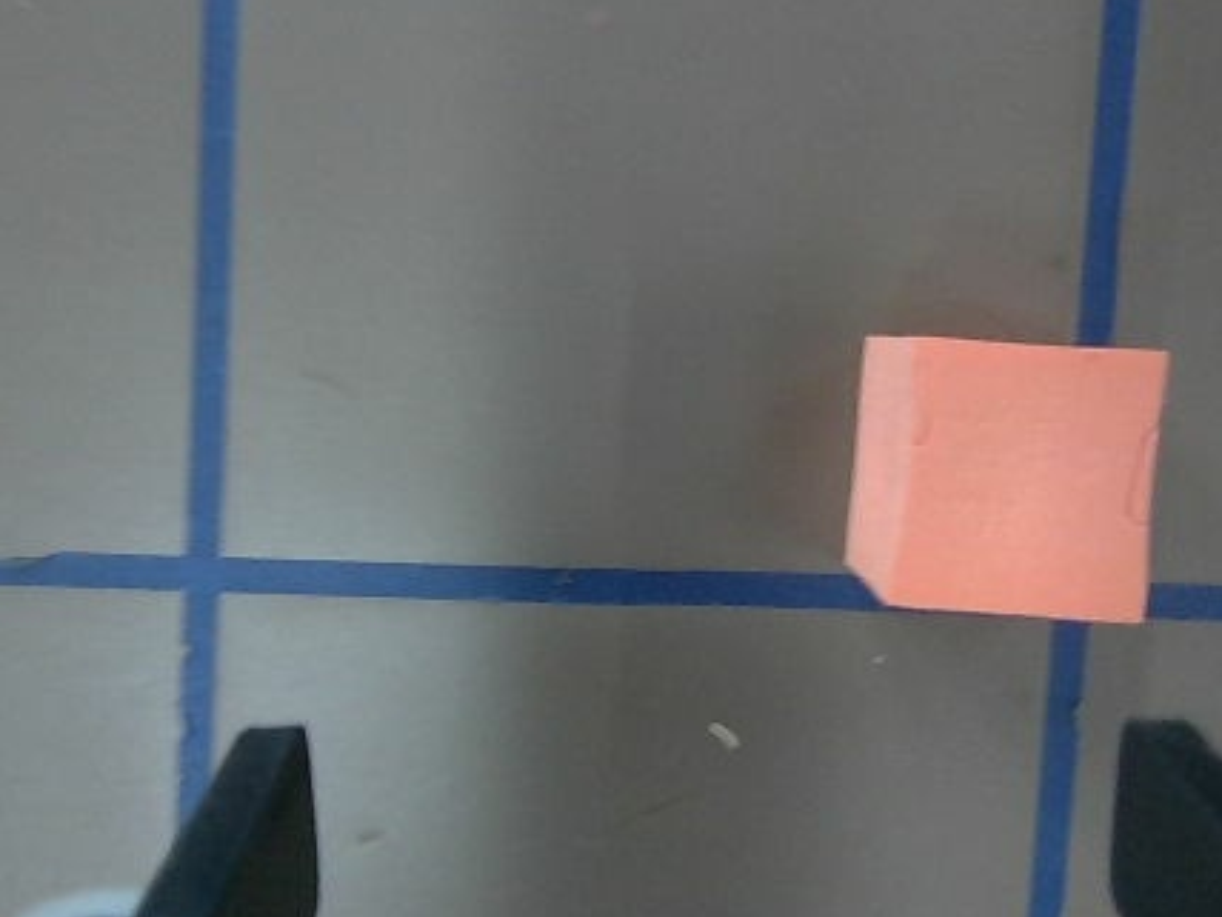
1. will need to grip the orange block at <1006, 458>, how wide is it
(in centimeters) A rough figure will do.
8 centimeters or so.
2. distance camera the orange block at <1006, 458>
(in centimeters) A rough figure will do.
It's 31 centimeters away.
